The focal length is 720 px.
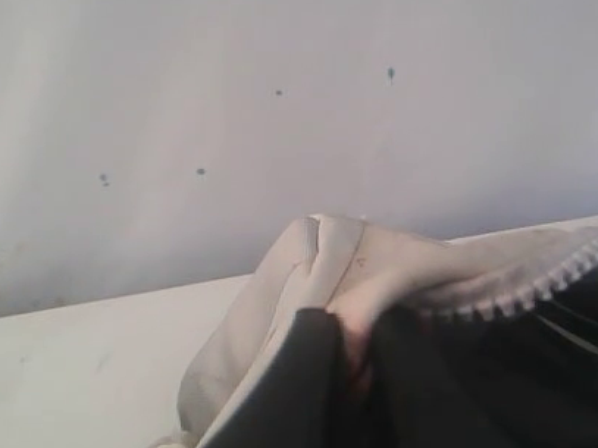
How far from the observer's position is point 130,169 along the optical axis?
57.3 centimetres

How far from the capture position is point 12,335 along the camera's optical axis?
555mm

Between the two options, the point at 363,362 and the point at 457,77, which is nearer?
the point at 363,362

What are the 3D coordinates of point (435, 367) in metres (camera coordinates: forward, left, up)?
(0.097, -0.018, -0.019)

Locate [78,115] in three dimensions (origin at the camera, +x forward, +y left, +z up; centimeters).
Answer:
(53.4, 16.0, 8.0)

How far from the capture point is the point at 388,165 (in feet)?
2.19

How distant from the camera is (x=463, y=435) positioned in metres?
0.08

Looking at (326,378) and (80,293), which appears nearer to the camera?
(326,378)

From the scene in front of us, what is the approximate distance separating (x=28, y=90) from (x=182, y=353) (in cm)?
21.7

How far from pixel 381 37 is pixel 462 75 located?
9.8 centimetres

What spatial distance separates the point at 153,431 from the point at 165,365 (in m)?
0.06

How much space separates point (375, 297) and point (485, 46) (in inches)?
22.33

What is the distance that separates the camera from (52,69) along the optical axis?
0.51 meters

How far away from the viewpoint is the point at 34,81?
1.673 feet

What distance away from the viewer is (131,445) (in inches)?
18.99

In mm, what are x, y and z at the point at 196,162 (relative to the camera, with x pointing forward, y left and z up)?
(591, 83, 50)

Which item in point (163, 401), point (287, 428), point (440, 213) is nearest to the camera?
point (287, 428)

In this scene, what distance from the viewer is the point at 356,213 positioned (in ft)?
2.25

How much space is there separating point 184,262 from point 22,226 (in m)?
0.13

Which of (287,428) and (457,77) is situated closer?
(287,428)

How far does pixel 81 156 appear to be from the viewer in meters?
0.55

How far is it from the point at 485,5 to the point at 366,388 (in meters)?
0.57

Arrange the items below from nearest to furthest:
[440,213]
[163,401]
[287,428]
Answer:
[287,428] < [163,401] < [440,213]
